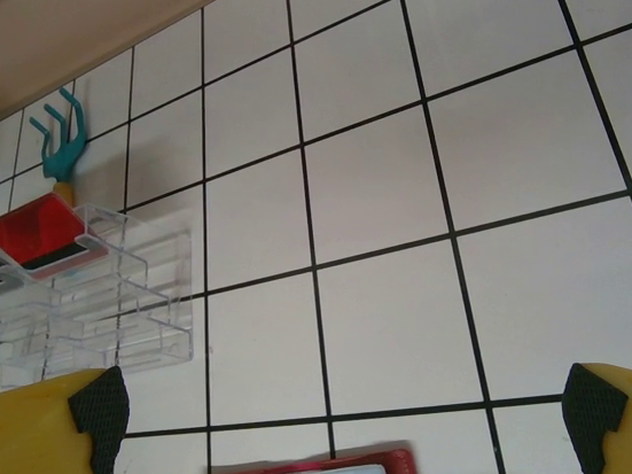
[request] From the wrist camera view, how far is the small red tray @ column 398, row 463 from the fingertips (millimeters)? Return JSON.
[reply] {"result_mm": 199}
